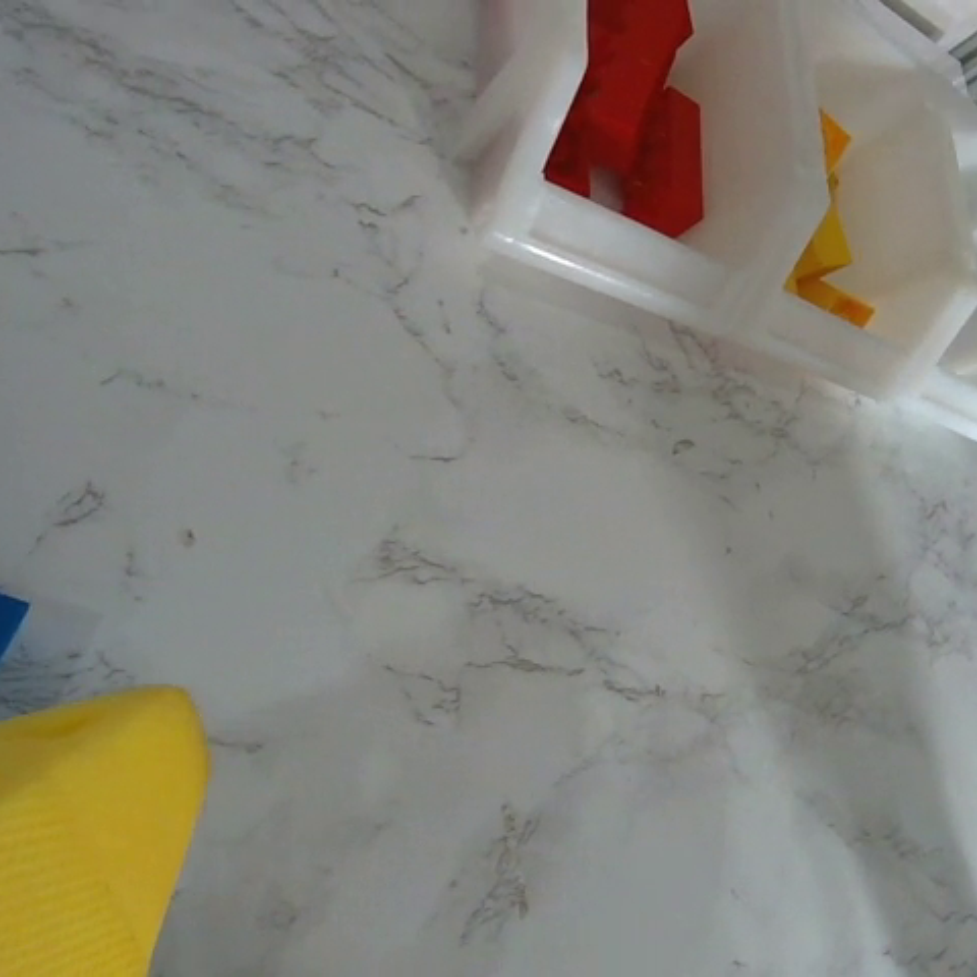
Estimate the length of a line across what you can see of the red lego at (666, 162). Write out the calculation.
Physical span ≈ 2.9 cm
Edge pixels: (638, 162), (701, 162)
Span in pixels = 701 - 638 = 63 px
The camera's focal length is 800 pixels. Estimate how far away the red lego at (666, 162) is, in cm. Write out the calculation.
Depth = focal length · physical span / span in pixels = 800 · 2.9 / 63 = 36.8 cm
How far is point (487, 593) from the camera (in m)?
0.271
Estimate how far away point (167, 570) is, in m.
0.212
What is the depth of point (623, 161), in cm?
33.1
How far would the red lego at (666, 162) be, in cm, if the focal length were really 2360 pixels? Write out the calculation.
Depth = focal length · physical span / span in pixels = 2360 · 2.9 / 63 = 108.6 cm
